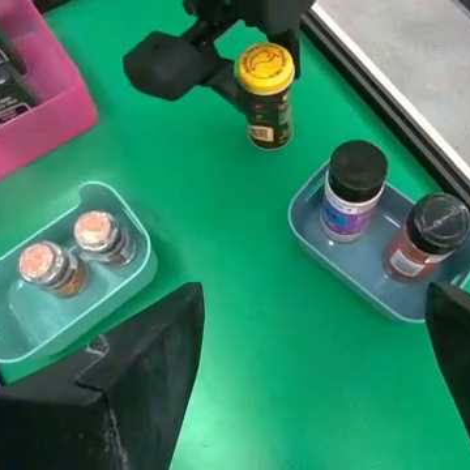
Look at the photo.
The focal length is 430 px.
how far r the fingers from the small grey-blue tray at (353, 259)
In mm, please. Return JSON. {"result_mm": 310}
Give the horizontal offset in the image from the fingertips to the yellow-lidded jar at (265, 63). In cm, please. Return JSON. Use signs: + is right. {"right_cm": -2.9}
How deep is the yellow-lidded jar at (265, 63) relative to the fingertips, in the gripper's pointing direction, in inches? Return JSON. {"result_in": 11.7}
